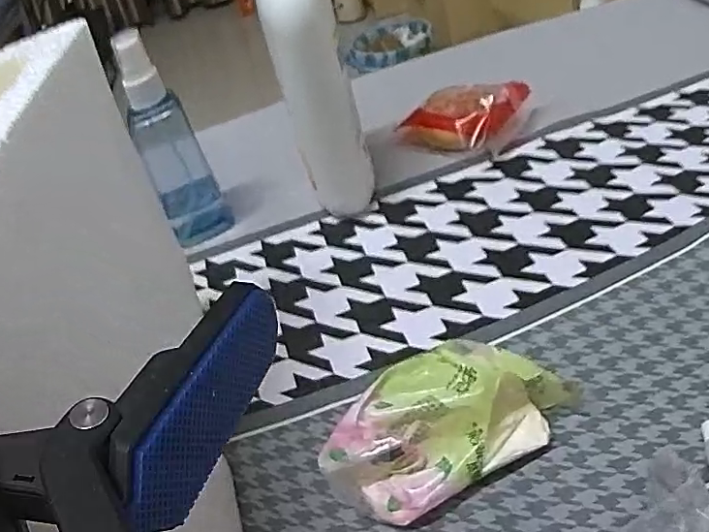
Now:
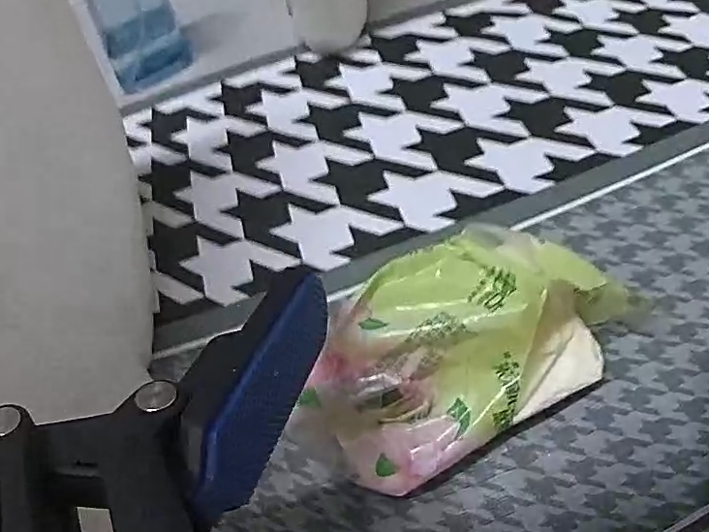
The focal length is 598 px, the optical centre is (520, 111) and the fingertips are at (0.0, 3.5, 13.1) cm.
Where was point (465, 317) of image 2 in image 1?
[444, 398]
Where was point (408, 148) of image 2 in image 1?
[409, 290]
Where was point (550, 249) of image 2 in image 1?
[507, 354]
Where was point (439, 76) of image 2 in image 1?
[432, 233]
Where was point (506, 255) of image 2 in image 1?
[472, 358]
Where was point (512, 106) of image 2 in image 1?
[488, 254]
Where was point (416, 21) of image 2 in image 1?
[414, 189]
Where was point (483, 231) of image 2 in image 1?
[460, 344]
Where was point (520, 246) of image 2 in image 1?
[484, 352]
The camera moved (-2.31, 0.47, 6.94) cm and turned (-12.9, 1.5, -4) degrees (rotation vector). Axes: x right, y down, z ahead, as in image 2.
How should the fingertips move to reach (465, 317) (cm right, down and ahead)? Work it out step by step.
Same point in image 1: (444, 398)
Lens distortion: too large to triangulate
Estimated depth ≈ 12.9 cm
Right of the camera ≈ -1.2 cm
Down from the camera ≈ 4.6 cm
Offset = (right, down, depth) - fingertips = (-1.2, 4.6, 12.9) - (0.0, 3.5, 13.1) = (-1.2, 1.1, -0.2) cm
Is that point where the fingertips would close? maybe
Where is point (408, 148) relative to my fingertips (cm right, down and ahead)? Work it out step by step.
Same point in image 1: (409, 290)
Lens distortion: too large to triangulate
Estimated depth ≈ 21.4 cm
Right of the camera = (x - centre x) · depth / focal length = (408 - 520) · 21.4 / 598 = -4.0 cm
Down from the camera = (y - centre y) · depth / focal length = (148 - 111) · 21.4 / 598 = 1.3 cm
Offset = (right, down, depth) - fingertips = (-4.0, 1.3, 21.4) - (0.0, 3.5, 13.1) = (-4.0, -2.2, 8.3) cm
Is that point where the fingertips would close? no
